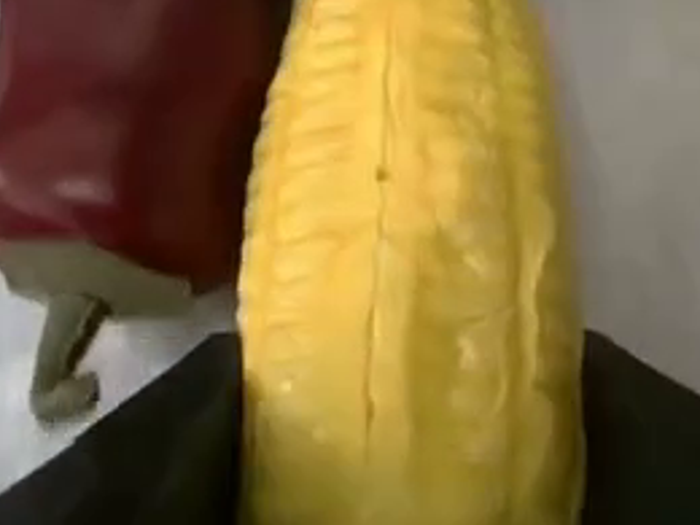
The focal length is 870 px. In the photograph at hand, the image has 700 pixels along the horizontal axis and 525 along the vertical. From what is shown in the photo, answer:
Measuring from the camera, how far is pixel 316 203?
9.4 cm

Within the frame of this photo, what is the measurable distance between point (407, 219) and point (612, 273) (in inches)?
1.84

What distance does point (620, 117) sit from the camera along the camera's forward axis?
132 millimetres

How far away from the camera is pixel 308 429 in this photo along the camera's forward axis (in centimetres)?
8.6

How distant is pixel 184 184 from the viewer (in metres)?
0.109

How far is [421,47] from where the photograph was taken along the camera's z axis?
3.92 inches

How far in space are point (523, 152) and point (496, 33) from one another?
17 millimetres

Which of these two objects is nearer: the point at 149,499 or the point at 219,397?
the point at 149,499

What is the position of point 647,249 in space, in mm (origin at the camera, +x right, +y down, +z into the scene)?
(42, -2, 125)

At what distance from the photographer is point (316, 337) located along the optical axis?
0.290 feet

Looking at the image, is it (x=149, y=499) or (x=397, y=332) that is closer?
(x=149, y=499)

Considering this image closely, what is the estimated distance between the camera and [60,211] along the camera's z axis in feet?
0.343

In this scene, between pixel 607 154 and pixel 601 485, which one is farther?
pixel 607 154

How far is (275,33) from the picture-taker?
122 mm

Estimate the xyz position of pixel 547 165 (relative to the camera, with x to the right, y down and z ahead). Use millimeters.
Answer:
(22, -11, 99)

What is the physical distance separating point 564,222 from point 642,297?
32mm

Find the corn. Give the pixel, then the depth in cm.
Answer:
[399, 246], 8.9 cm

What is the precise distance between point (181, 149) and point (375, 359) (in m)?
0.041
